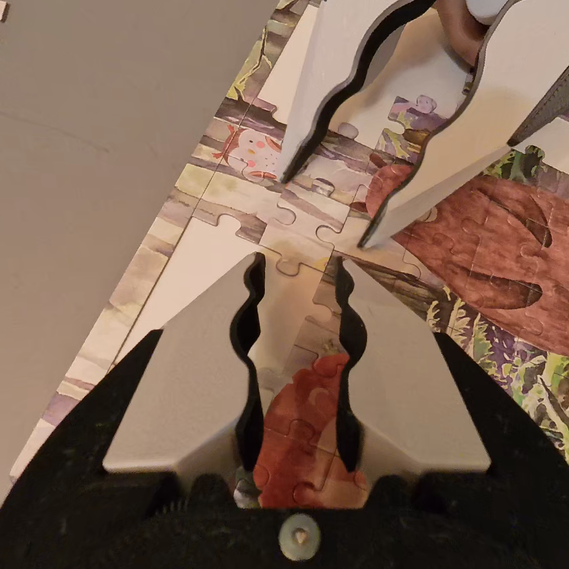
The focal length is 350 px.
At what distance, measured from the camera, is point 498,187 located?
0.172 meters

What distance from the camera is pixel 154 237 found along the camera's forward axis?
15.5 cm

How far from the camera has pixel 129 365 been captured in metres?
0.085

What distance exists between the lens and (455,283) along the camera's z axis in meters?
0.158

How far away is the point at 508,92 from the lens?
4.33 inches

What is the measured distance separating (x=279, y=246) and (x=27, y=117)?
0.406 feet

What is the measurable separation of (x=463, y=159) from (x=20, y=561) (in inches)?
5.82

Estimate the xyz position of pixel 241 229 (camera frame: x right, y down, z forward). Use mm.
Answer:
(-18, -24, 158)

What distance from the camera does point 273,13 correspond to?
0.189 metres

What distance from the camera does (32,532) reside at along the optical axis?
0.181 feet

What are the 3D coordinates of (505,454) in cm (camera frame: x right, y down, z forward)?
(4.1, 3.2, 6.2)

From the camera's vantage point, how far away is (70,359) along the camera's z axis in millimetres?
140

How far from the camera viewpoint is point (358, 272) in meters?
0.120

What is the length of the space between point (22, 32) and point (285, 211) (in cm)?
14.8

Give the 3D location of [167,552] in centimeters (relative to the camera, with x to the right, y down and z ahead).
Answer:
(-1.6, 3.7, 4.8)
